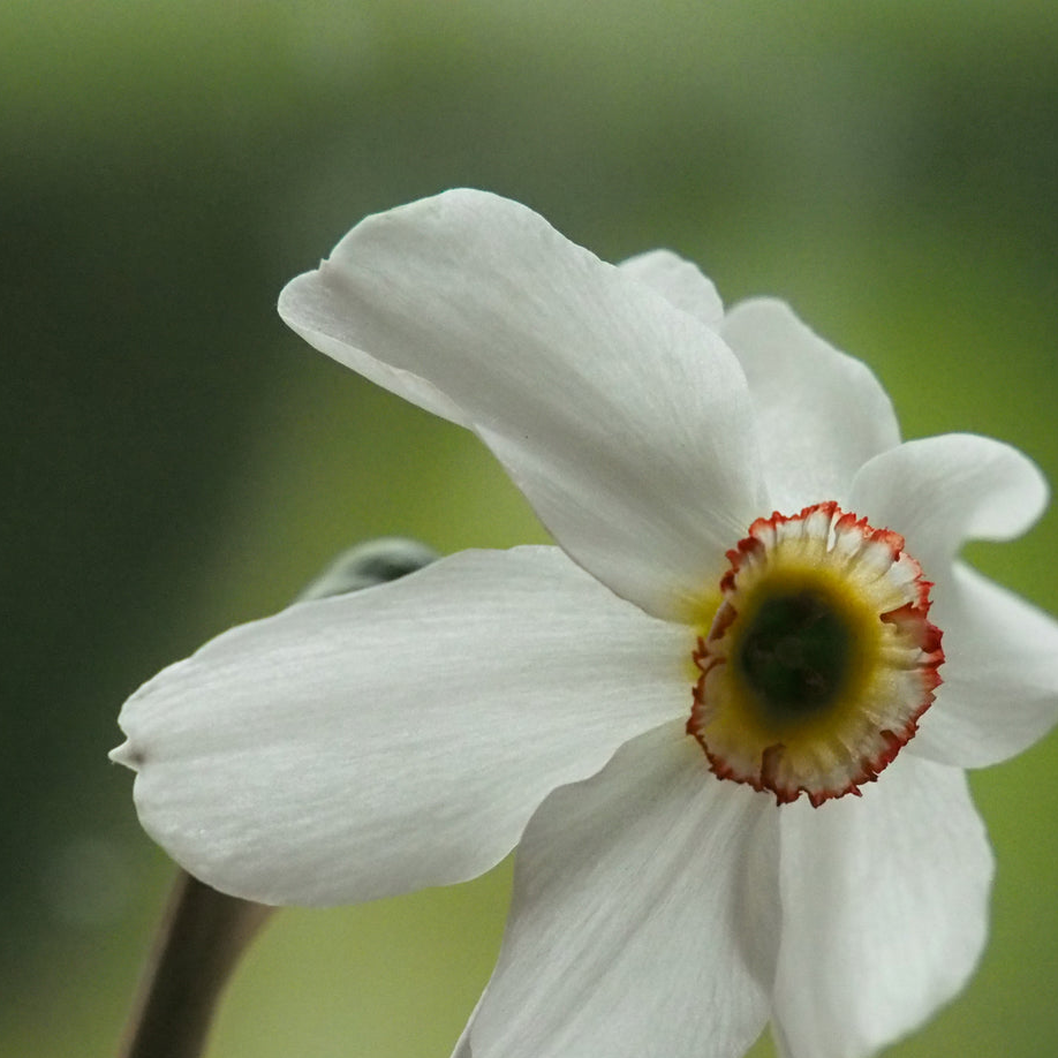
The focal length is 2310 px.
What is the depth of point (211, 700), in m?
0.104
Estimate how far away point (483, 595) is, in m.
0.109
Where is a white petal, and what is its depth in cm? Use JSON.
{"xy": [393, 726], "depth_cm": 10.6}
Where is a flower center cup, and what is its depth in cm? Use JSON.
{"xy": [816, 657], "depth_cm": 11.8}
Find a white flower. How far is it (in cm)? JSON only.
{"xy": [627, 690], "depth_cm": 11.2}
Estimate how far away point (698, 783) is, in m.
0.112
